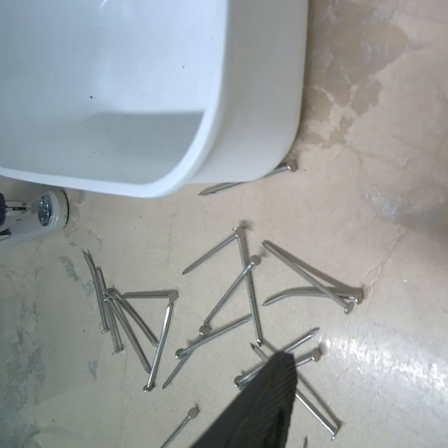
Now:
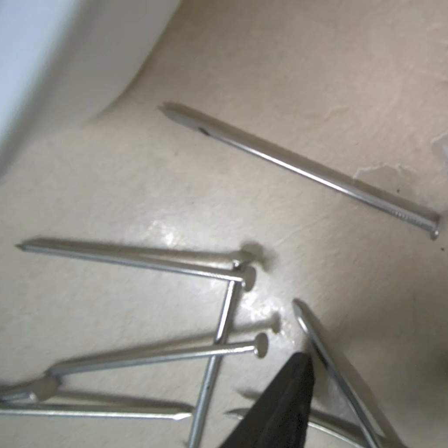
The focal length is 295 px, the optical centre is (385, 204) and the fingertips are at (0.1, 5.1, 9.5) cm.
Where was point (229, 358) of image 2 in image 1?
[252, 270]
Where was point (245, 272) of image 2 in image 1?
[241, 233]
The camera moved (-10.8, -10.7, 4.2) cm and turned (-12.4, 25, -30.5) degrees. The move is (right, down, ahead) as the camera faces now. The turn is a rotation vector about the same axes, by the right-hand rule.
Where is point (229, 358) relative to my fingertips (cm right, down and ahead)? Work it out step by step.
Match in image 1: (252, 270)
Lens distortion: small
With the camera's turn undone = (252, 270) rotated by (12.4, -25, 30.5) degrees = (43, 69)
Disparity in y = 69 - 358 = -289 px
Pixels from centre = 69 - 204 = -135 px
Depth = (focal length * move down - pixels from centre * move ahead) / disparity = (295 * (-10.7) - (-135) * 4.2) / (-289) = (-3156.5 - (-567)) / (-289) = -2589.5 / (-289) = 9.0 cm
Right of the camera ≈ -4.7 cm
Down from the camera ≈ 4.4 cm
From the fingertips = (right, down, depth) - fingertips = (-4.7, 4.4, 9.0) - (0.1, 5.1, 9.5) = (-4.8, -0.7, -0.5) cm
Is that point where the fingertips would close? maybe
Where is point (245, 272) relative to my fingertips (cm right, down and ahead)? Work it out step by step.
Match in image 1: (241, 233)
Lens distortion: small
With the camera's turn undone = (241, 233) rotated by (12.4, -25, 30.5) degrees = (46, 10)
Disparity in y = 10 - 272 = -262 px
Pixels from centre = 10 - 204 = -194 px
Depth = (focal length * move down - pixels from centre * move ahead) / disparity = (295 * (-10.7) - (-194) * 4.2) / (-262) = (-3156.5 - (-814.8)) / (-262) = -2341.7 / (-262) = 8.9 cm
Right of the camera ≈ -4.2 cm
Down from the camera ≈ 1.9 cm
From the fingertips = (right, down, depth) - fingertips = (-4.2, 1.9, 8.9) - (0.1, 5.1, 9.5) = (-4.3, -3.2, -0.6) cm
Is that point where the fingertips would close? no
